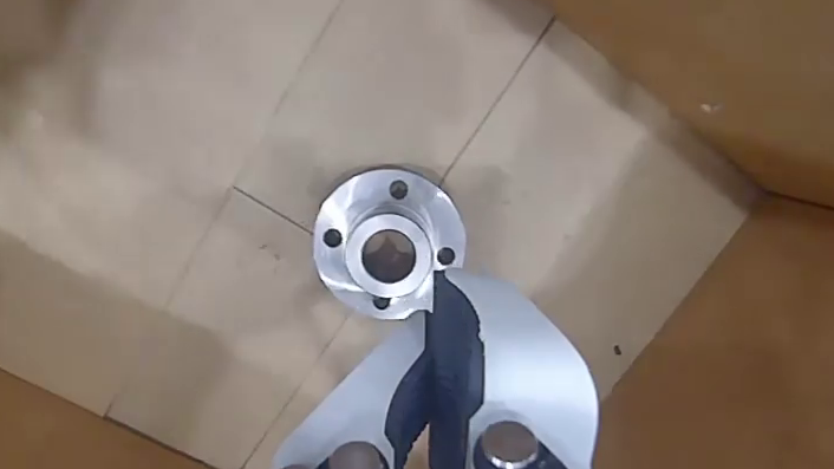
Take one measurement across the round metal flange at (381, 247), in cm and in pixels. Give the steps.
True size ~ 5.4 cm
Endpoints: (341, 299), (433, 182)
Size in pixels = sqrt((433 - 341)**2 + (299 - 182)**2) = 149 px
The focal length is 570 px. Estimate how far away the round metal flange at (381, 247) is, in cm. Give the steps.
Depth = focal length * true size / size in pixels = 570 * 5.4 / 149 = 20.7 cm
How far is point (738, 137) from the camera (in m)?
0.189
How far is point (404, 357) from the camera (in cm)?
11.3
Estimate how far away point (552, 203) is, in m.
0.213
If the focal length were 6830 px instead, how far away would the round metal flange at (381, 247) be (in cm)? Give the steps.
Depth = focal length * true size / size in pixels = 6830 * 5.4 / 149 = 247.5 cm
